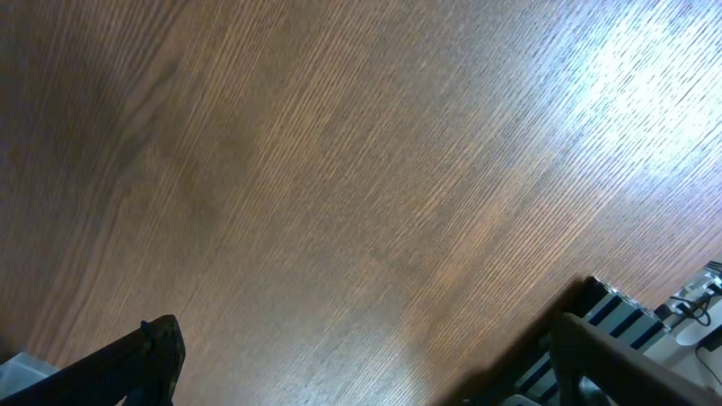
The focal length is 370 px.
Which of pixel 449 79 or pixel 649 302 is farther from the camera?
pixel 649 302

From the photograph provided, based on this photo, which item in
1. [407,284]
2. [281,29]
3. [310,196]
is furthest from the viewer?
[407,284]

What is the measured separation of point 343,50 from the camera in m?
0.221

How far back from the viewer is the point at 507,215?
255 millimetres

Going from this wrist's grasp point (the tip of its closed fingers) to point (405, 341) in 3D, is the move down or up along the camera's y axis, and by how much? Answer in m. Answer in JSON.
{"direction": "down", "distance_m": 0.079}

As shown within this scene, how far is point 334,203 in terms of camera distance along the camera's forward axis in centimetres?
25.7

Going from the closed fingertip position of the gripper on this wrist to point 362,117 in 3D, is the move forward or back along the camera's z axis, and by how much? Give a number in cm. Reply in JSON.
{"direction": "forward", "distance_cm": 14.0}

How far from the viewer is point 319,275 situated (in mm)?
280

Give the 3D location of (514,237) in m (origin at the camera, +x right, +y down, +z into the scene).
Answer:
(0.112, 0.026, 0.261)

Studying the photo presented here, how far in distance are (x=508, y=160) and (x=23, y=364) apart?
42.7 centimetres

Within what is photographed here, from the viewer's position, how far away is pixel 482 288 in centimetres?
27.8

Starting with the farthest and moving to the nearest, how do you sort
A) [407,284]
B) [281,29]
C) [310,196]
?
[407,284]
[310,196]
[281,29]

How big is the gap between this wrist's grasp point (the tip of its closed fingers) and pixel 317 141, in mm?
167

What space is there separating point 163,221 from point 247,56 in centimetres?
13.6

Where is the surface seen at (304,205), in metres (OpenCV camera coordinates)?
(-0.038, 0.003, 0.259)

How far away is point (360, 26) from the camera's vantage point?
0.215 metres

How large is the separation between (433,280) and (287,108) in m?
0.163

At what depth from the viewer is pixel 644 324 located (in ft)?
0.858

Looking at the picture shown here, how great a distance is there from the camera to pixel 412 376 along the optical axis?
0.312 meters

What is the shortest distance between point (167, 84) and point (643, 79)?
11.60 inches

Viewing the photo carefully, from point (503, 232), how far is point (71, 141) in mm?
308

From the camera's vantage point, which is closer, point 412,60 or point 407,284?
point 412,60

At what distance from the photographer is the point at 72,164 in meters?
0.256

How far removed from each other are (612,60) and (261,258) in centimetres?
26.5

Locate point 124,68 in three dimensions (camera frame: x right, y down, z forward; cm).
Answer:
(-14.8, -8.5, 23.0)

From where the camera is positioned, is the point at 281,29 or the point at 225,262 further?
the point at 225,262

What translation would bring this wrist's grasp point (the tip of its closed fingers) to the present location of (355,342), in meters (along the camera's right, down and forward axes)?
(-0.001, 0.081, 0.207)
